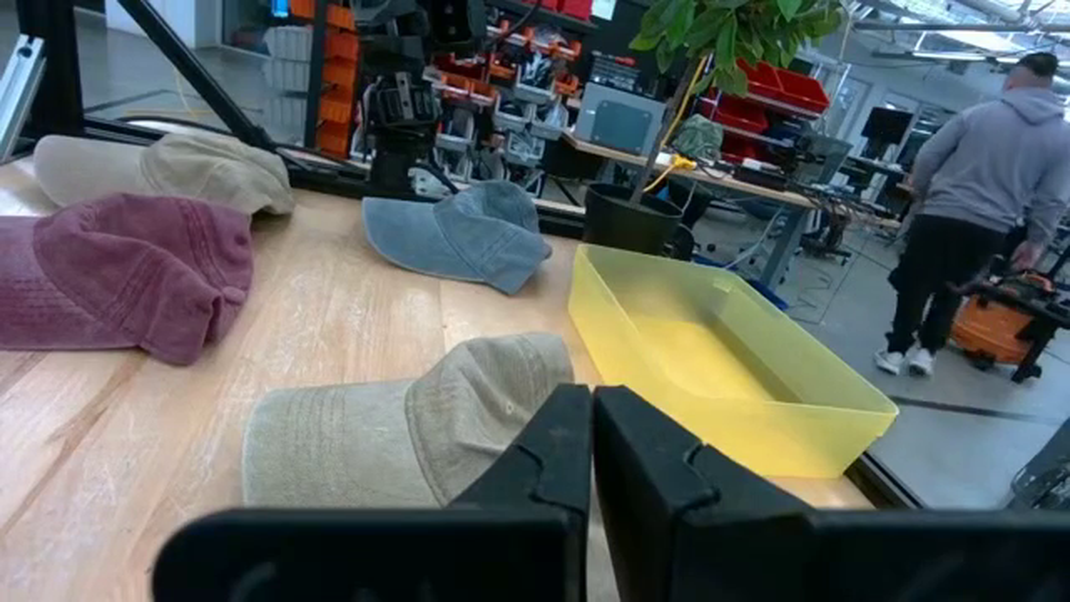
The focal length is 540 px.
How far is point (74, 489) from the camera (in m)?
0.244
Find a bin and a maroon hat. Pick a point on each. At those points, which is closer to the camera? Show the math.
Bin: at (689, 340), depth ≈ 56.0 cm
Maroon hat: at (127, 268), depth ≈ 32.9 cm
Comparison: 32.9 < 56.0
Answer: maroon hat
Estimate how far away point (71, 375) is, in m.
0.304
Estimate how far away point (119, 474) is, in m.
0.256
